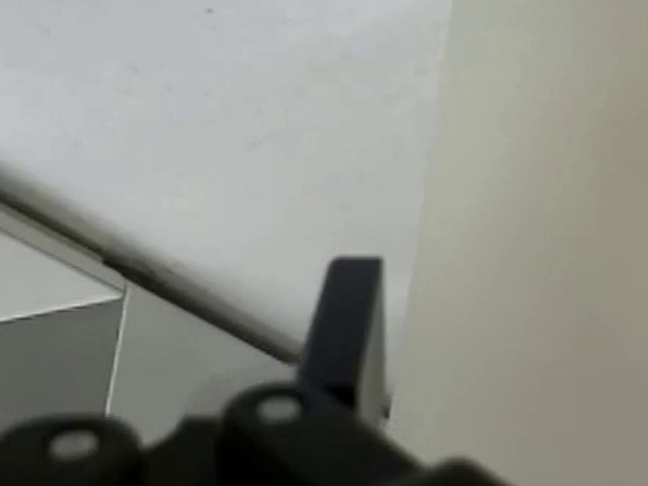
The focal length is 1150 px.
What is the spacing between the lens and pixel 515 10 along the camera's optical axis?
0.880 feet

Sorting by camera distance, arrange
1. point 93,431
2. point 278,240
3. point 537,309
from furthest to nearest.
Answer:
1. point 278,240
2. point 537,309
3. point 93,431

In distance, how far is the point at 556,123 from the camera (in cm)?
24.2

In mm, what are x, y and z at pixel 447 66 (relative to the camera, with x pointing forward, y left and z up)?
(280, -30, 43)

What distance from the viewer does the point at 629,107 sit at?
0.245m

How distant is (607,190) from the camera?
0.231 m

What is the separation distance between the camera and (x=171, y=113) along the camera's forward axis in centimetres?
37.2

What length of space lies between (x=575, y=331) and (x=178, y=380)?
0.922 ft

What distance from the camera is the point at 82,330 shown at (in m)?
0.460

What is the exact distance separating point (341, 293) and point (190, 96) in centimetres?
23.0

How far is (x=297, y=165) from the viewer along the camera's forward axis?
0.398m

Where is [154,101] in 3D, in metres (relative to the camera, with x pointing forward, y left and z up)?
(0.367, 0.052, 0.045)

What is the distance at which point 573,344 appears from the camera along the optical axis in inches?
8.39

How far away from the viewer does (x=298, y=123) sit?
37.2cm

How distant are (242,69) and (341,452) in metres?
0.248

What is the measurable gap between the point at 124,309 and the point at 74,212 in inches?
1.64

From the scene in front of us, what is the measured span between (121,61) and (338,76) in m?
0.063

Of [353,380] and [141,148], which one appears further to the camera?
[141,148]

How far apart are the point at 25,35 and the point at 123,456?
25.2cm

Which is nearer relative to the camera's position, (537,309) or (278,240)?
(537,309)

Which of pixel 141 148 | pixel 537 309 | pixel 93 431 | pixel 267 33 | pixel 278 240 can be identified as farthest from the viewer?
pixel 278 240

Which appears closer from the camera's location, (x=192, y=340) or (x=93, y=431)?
(x=93, y=431)

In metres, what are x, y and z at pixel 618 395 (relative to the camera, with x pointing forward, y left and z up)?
(0.207, -0.054, -0.028)
